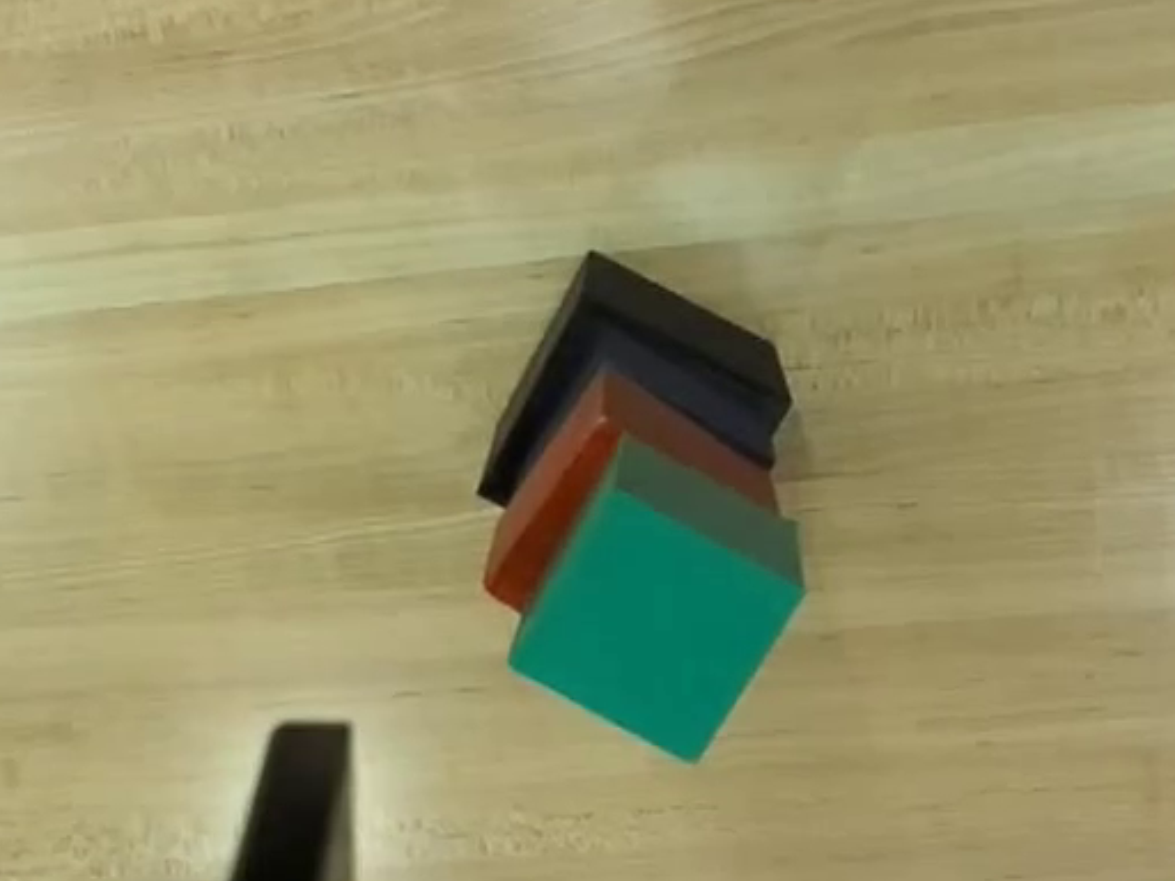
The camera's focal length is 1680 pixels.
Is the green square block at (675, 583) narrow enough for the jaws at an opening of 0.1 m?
yes
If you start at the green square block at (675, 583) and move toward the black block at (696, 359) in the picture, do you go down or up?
up
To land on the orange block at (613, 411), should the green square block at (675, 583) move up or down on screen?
up
